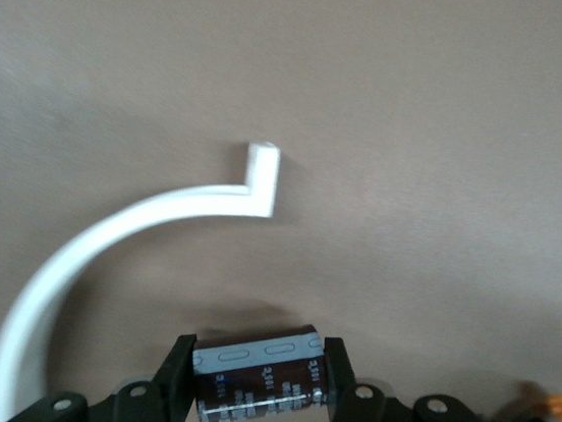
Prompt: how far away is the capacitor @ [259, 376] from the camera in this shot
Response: 130 millimetres

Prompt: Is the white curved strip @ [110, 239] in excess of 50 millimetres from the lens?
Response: yes

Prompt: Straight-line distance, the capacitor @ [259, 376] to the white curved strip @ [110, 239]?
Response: 67 millimetres

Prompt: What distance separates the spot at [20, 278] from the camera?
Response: 149 millimetres

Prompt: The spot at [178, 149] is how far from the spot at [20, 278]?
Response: 77 millimetres

